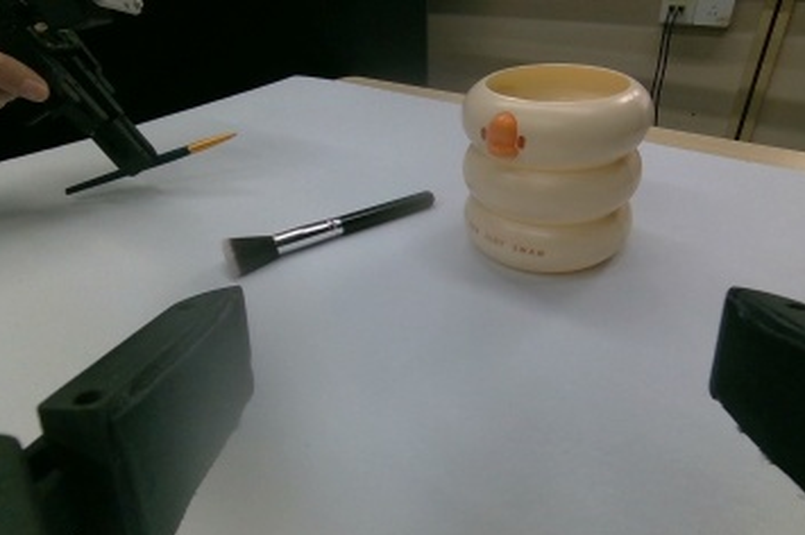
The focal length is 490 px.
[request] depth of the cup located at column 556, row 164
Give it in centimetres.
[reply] 24.5 cm
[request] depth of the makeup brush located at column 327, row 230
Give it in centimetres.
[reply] 32.9 cm
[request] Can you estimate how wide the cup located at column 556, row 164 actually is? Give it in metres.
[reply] 0.097 m
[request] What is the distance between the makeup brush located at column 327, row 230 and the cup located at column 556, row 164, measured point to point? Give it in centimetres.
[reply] 15.9 cm
